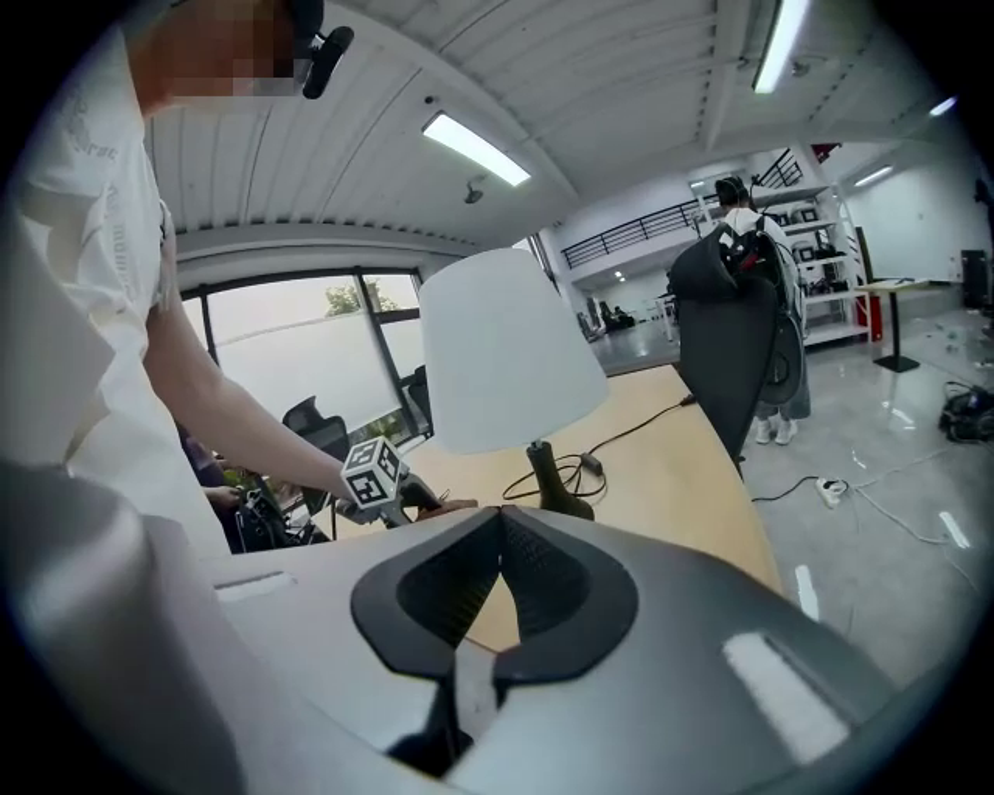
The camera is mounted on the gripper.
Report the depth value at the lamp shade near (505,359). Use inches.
Roughly 7.4 inches.

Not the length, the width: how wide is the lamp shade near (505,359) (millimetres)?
Something like 151 millimetres.

